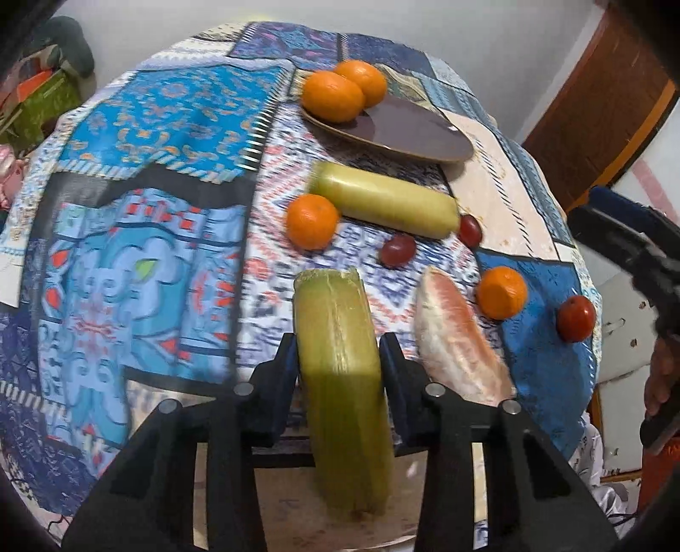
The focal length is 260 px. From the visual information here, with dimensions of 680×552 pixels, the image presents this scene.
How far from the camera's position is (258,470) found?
3.64 inches

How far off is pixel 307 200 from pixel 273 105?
0.170m

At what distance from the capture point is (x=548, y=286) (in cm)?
21.0

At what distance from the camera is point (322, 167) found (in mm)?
161

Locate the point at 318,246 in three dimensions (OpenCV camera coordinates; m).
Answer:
(-0.013, -0.016, 0.153)

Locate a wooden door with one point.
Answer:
(594, 110)

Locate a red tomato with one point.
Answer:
[575,319]

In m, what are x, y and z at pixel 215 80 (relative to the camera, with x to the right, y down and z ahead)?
(-0.154, -0.237, 0.228)

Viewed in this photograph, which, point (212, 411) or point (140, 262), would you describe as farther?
point (140, 262)

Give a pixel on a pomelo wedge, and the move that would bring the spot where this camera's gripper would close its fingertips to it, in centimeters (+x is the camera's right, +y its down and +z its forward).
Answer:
[457, 344], offset (6.1, 0.2, -0.6)

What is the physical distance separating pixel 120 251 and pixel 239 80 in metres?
0.287

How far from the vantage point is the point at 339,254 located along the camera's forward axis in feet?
0.535

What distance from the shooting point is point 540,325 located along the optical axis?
176 mm

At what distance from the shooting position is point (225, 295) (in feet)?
0.437

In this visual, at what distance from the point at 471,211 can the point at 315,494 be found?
24.7 cm

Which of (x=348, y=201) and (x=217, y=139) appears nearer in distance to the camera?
(x=348, y=201)

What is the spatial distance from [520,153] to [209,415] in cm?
51.6

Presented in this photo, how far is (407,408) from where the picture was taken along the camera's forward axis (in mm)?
74

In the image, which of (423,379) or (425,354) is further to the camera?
(425,354)

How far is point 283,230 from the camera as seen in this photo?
0.527 feet
